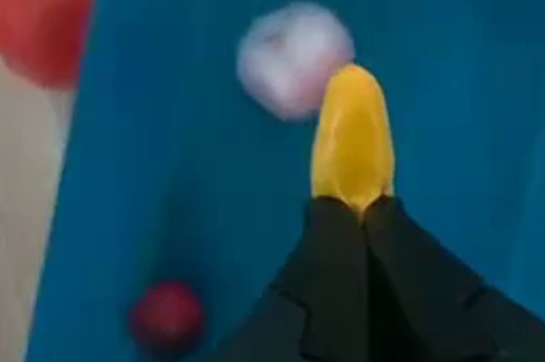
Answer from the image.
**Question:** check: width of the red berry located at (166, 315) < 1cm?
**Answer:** No.

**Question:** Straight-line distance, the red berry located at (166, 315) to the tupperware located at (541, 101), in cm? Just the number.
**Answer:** 13.0

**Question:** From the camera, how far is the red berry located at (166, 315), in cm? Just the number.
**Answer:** 21.1

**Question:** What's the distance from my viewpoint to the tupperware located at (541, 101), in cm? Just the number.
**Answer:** 20.8

